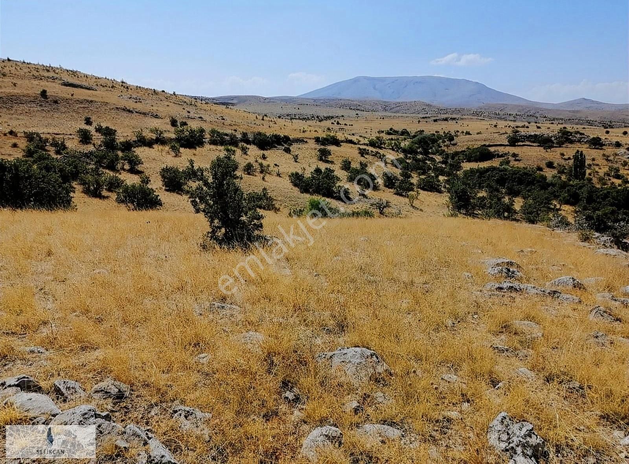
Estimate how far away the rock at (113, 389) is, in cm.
288.1
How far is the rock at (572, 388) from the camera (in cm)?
326.2
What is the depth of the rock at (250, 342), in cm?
378.1
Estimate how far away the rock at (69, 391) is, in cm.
281.6
